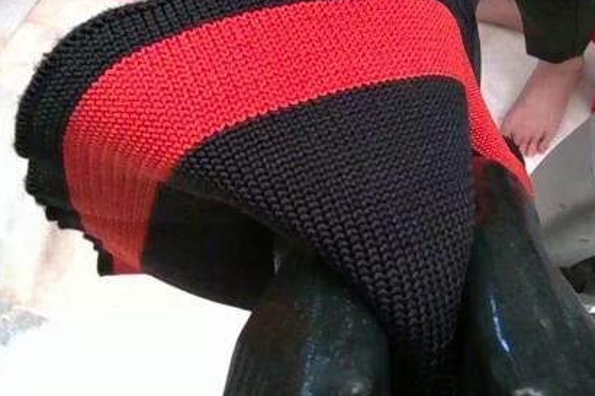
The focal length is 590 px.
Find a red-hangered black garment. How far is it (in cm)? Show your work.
Location: (222, 116)
Opposite edges: (59, 42), (473, 196)
Size in pixels = √((473 − 59)² + (196 − 42)²) = 442 px
Real size ≈ 5.3 cm
Distance from the camera = focal length × real size ÷ size in pixels = 590 × 5.3 ÷ 442 = 7.1 cm
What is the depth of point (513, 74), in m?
1.069
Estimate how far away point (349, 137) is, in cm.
6.6
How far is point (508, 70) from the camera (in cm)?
107.5
